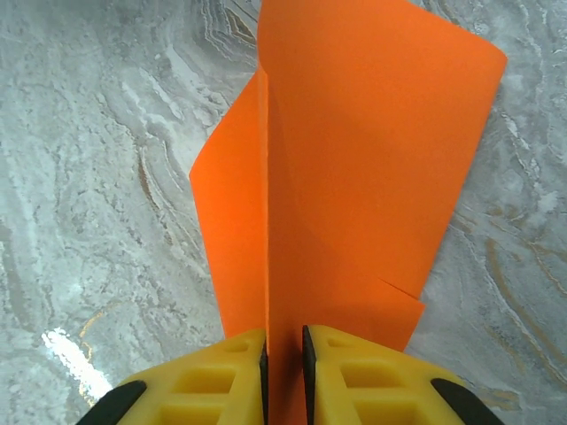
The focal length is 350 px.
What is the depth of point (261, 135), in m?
0.131
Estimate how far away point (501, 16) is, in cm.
15.1
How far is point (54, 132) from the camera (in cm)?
14.3
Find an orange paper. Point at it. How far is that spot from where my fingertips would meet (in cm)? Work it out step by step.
Where the fingertips would meet: at (288, 343), depth ≈ 9.3 cm
Orange paper: at (328, 179), depth ≈ 12.1 cm
Ahead = object depth - fingertip depth = 12.1 - 9.3 = 2.8 cm
Right of the fingertips ≈ 1.4 cm
Down from the fingertips ≈ -4.7 cm
Straight-line distance = sqrt(ahead^2 + right^2 + down^2) = sqrt(2.8^2 + 1.4^2 + (-4.7)^2) = 5.6 cm
